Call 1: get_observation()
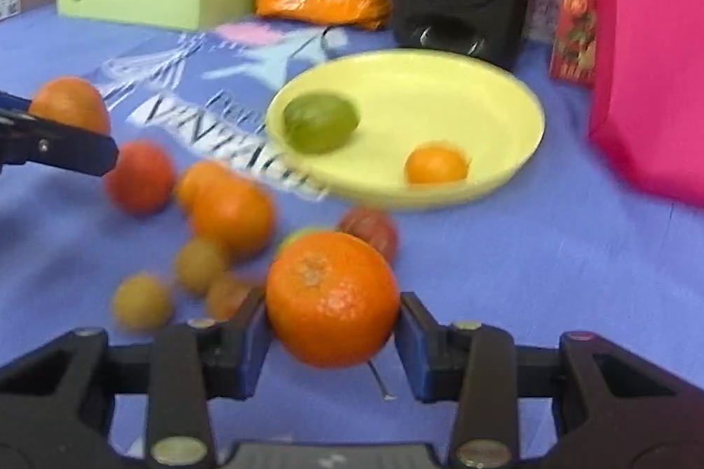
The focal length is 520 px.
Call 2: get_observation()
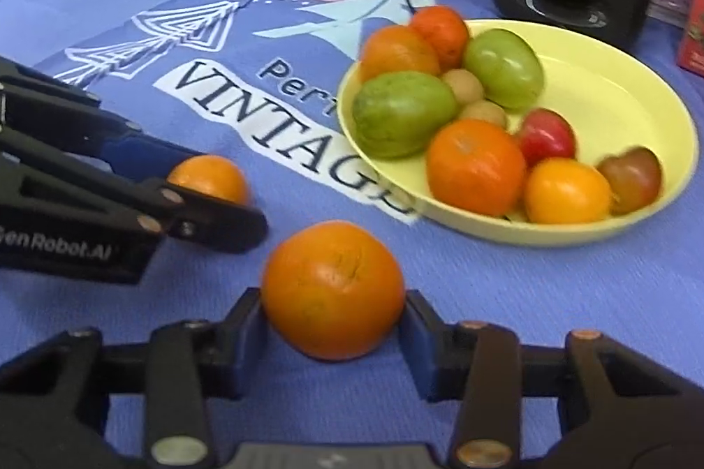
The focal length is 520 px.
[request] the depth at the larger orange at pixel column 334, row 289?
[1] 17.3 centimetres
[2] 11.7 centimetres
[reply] [2] 11.7 centimetres
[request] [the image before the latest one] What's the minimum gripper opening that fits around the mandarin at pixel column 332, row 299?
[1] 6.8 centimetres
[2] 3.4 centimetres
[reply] [2] 3.4 centimetres
